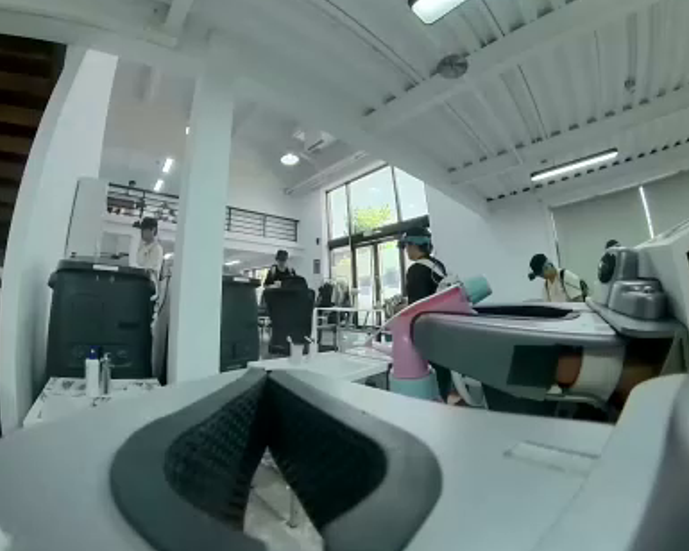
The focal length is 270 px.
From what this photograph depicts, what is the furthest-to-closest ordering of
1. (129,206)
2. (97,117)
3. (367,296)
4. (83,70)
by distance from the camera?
(367,296)
(129,206)
(97,117)
(83,70)

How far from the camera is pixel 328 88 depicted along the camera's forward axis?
6.350 ft

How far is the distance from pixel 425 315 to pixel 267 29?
197.1cm

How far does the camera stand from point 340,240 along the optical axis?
23.335 ft

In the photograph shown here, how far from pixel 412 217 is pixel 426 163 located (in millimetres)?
3254

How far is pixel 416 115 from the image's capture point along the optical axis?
2176 millimetres

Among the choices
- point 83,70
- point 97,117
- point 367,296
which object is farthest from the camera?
point 367,296

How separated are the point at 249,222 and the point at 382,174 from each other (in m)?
3.629

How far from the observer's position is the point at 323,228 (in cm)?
732.6

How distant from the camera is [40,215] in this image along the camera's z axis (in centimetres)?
77.7

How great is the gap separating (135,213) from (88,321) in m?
5.075

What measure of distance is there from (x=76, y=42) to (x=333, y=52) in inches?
66.70

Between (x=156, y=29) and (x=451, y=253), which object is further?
(x=451, y=253)

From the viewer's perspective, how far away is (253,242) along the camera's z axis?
6086 millimetres

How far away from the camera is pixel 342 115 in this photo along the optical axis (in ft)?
6.863

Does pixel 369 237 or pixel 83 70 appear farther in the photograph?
pixel 369 237

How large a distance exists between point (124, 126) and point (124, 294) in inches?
220.80

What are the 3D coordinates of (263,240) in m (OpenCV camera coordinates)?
(-1.914, -0.834, 6.271)

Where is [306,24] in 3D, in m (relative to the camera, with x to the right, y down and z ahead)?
(-0.127, -1.557, 1.275)

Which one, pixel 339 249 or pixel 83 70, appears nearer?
pixel 83 70

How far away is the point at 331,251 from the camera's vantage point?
728.5cm

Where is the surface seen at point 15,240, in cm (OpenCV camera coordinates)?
(-142.1, -10.9, 61.8)

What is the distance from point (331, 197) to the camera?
7.422 metres
